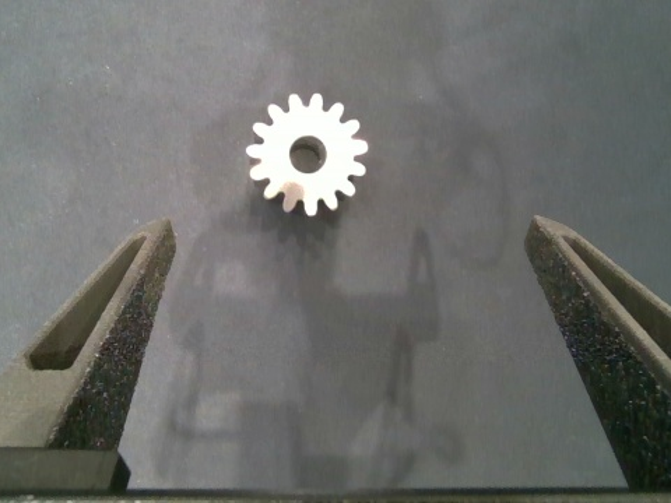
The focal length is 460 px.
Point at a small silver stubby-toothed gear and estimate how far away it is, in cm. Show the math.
Location: (306, 127)
Opposite edges: (253, 126), (348, 176)
Apparent size = sqrt((348 - 253)**2 + (176 - 126)**2) = 107 px
True size ~ 4.4 cm
Distance = focal length * true size / apparent size = 460 * 4.4 / 107 = 18.9 cm
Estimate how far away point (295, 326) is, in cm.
22.5
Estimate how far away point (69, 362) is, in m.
0.082
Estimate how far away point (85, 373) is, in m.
0.076
